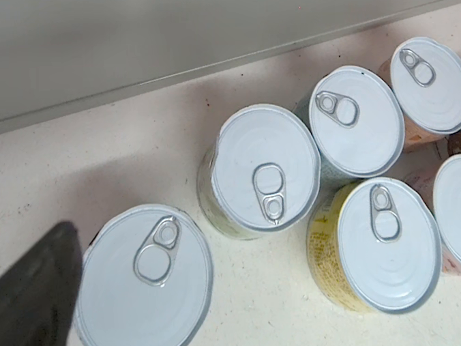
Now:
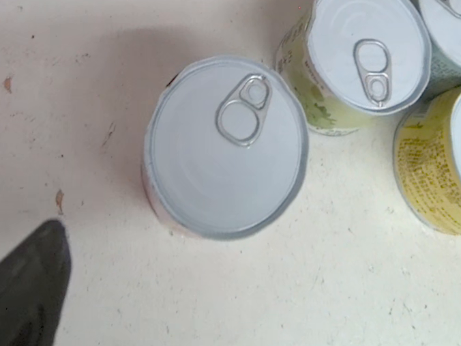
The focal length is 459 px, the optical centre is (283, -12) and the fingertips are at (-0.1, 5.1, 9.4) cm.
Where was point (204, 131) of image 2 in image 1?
[124, 278]
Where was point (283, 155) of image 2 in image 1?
[194, 283]
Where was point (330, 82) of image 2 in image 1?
[233, 210]
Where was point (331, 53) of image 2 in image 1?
[232, 184]
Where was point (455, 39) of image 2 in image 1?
[342, 148]
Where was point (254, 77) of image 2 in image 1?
[165, 220]
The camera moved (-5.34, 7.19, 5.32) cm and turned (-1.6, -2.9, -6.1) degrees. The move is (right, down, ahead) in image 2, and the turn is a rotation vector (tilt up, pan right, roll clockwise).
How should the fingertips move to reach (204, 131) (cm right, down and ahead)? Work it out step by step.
In image 1: (124, 278)
Lens distortion: small, but non-square pixels can throw off triangulation
Estimated depth ~ 20.6 cm
Right of the camera ~ -3.6 cm
Down from the camera ~ 6.0 cm
Offset = (right, down, depth) - fingertips = (-3.6, 6.0, 20.6) - (-0.1, 5.1, 9.4) = (-3.5, 0.9, 11.2) cm
Is that point where the fingertips would close? no
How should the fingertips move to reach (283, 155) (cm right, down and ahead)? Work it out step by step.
In image 1: (194, 283)
Lens distortion: small, but non-square pixels can throw off triangulation
Estimated depth ~ 21.1 cm
Right of the camera ~ 0.0 cm
Down from the camera ~ 7.2 cm
Offset = (right, down, depth) - fingertips = (0.0, 7.2, 21.1) - (-0.1, 5.1, 9.4) = (0.1, 2.1, 11.7) cm
Is that point where the fingertips would close? no
